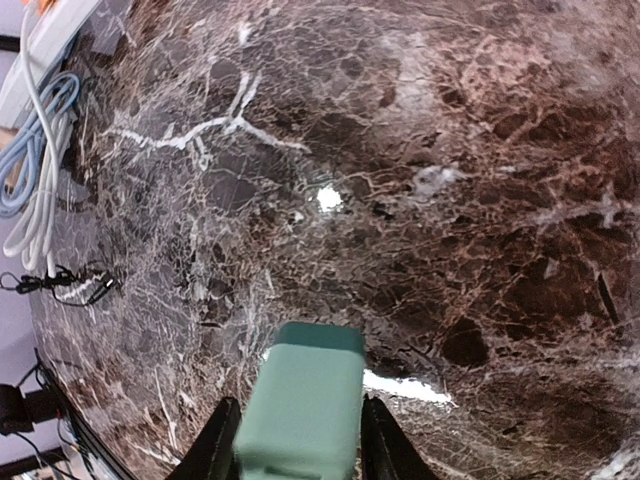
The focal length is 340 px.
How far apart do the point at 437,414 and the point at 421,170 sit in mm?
86

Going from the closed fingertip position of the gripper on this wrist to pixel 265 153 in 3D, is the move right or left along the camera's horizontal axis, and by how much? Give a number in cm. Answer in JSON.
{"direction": "left", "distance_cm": 2.0}

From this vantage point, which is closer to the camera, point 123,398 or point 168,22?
point 168,22

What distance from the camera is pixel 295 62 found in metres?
0.132

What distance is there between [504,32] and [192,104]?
0.513ft

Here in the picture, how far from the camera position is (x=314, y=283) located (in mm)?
134

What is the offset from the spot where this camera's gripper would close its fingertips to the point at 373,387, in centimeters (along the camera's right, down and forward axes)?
(2.4, 0.4, 2.8)

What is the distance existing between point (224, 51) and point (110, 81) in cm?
16.1

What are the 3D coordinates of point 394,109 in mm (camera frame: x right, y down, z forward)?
(29, -45, 110)

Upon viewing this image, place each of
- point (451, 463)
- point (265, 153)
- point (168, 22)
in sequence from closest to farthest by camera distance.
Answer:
point (451, 463) < point (265, 153) < point (168, 22)

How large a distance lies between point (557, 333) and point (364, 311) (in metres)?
0.068

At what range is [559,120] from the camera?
8.0cm

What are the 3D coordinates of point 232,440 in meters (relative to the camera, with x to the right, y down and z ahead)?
(-0.020, 0.050, 0.075)

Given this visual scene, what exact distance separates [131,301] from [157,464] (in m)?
0.159

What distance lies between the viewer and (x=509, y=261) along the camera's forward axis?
0.093 metres

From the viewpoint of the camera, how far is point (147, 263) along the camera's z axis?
0.209 meters

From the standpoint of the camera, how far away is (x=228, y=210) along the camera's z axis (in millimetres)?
159

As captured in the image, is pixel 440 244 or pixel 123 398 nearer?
pixel 440 244

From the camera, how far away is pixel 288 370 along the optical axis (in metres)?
0.084

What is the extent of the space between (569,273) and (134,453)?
15.20 inches

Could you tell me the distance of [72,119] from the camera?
0.986ft

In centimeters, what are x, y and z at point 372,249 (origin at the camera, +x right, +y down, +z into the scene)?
(2.2, 0.3, 11.9)

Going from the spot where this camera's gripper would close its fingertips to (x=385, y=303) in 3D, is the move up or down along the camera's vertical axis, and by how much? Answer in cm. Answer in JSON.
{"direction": "up", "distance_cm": 3.0}

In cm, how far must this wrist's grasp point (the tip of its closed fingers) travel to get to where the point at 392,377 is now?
3.8

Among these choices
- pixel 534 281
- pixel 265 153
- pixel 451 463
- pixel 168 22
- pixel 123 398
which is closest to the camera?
pixel 451 463

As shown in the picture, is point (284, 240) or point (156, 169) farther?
point (156, 169)

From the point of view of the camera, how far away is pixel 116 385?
0.892 ft
